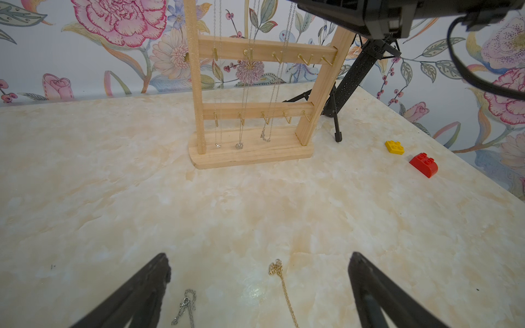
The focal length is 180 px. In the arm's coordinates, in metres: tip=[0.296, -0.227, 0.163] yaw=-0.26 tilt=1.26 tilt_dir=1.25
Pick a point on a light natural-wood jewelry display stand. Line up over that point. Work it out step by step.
Light natural-wood jewelry display stand: pixel (290, 145)
Spot straight below the gripper: (238, 312)
Offset right in the image ≈ 0.088 m
Offset up in the image ≈ 0.259 m
Image right, in the arm's axes = (cos(yaw), sin(yaw)) = (cos(-0.26), sin(-0.26)) = (0.966, -0.257)
Image up, in the arm's axes = (-sin(yaw), cos(yaw)) = (0.257, 0.966)
Move = offset right × image right + offset up × image up = 0.088 × (0.966, -0.257) + 0.259 × (0.257, 0.966) = (0.152, 0.228) m
New position = tip + move = (0.296, -0.227) + (0.152, 0.228) = (0.448, 0.001) m
Length of the move = √(0.152² + 0.228²) = 0.274 m
Lined up before the move (within 0.02 m)? 0.274 ≥ 0.02, so no
